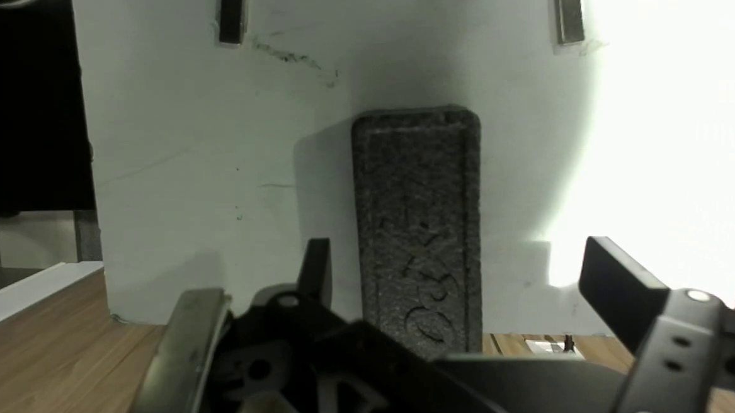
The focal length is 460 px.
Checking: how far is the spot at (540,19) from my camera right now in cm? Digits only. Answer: 19.5
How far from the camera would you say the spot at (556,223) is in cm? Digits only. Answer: 20.8
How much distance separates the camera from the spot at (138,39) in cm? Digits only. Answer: 20.6
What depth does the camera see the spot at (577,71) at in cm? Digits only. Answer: 19.7
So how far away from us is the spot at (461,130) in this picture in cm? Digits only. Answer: 18.5
